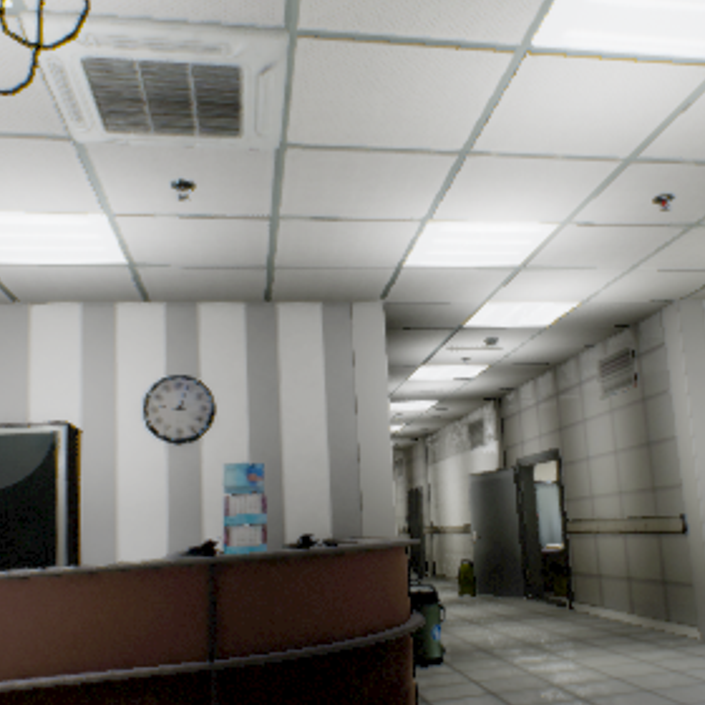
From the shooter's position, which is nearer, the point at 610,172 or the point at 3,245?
the point at 610,172

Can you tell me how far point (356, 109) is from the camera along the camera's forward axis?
13.2ft

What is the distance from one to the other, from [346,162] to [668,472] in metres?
5.24

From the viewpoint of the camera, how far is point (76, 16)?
3304mm

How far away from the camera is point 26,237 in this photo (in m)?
5.55

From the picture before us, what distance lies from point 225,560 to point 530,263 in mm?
3926

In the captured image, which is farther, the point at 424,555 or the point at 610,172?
the point at 424,555

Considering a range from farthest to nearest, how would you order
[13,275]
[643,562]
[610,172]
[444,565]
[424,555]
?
[424,555]
[444,565]
[643,562]
[13,275]
[610,172]

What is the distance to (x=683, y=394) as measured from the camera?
7604 mm

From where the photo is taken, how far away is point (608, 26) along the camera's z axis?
337 centimetres

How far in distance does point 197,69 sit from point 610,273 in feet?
14.2

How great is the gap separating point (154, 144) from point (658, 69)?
2475mm

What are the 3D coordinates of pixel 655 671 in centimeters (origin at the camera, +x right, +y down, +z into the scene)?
(243, 254, 605)

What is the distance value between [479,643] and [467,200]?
201 inches

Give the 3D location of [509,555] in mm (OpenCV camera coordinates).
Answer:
(2561, 3255, 12495)

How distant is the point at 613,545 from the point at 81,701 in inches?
288

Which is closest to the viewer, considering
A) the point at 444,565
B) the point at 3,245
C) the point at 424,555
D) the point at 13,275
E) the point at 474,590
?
the point at 3,245

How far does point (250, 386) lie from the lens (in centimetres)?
709

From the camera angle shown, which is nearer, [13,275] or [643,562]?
[13,275]

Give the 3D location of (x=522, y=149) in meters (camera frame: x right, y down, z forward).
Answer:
(0.97, -1.12, 4.46)

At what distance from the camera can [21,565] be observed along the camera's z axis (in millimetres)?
6053

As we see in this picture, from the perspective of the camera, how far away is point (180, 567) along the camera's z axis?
3.47m

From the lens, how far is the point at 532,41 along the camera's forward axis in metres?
3.49
